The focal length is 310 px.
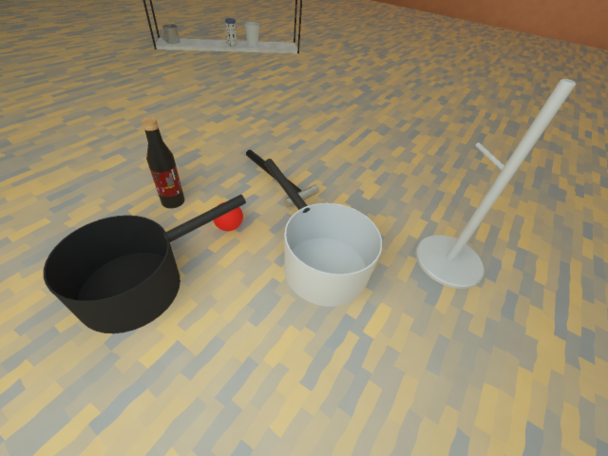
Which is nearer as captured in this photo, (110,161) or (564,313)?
(564,313)

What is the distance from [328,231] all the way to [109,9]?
2.52 m

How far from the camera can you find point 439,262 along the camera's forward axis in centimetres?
72.9

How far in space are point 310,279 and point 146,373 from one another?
32.4 centimetres

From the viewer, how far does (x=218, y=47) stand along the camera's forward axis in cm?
171.4

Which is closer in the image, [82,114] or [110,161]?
[110,161]

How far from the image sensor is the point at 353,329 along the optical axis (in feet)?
2.00

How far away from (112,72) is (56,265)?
1.22 meters

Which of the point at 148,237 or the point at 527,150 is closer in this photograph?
the point at 527,150

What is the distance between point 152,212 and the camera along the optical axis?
791 millimetres

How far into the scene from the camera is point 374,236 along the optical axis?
658 millimetres

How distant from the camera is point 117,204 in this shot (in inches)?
31.51

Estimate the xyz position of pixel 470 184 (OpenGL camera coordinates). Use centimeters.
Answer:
(54.1, 14.0, -99.2)

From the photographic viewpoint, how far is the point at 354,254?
0.74 m

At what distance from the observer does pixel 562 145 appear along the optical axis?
1236 millimetres

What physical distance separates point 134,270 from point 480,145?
766 mm

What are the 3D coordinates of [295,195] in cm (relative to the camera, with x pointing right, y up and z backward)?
(-1.8, 7.4, -69.4)
